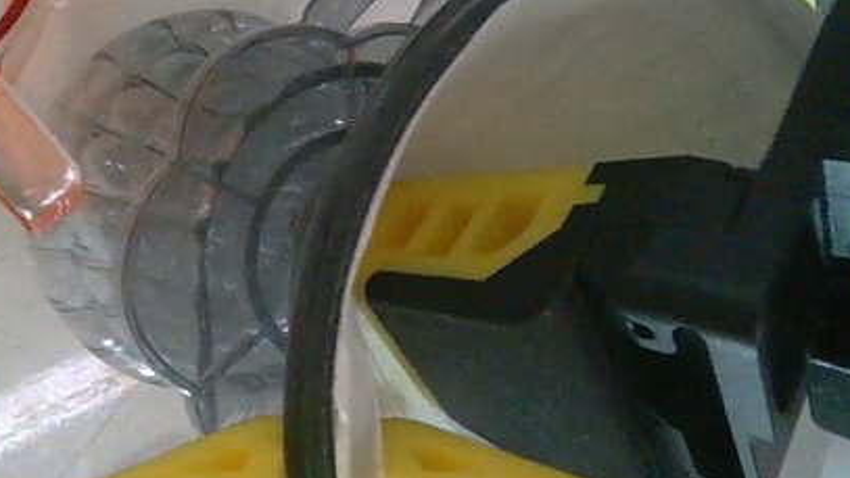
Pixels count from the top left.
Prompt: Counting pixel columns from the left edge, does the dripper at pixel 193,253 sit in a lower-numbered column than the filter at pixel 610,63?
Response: Yes.

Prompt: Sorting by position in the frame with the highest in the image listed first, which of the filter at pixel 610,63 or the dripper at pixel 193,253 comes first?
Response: The filter.

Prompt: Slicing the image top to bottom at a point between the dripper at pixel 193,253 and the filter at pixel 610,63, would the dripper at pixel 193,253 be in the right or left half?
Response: Left.

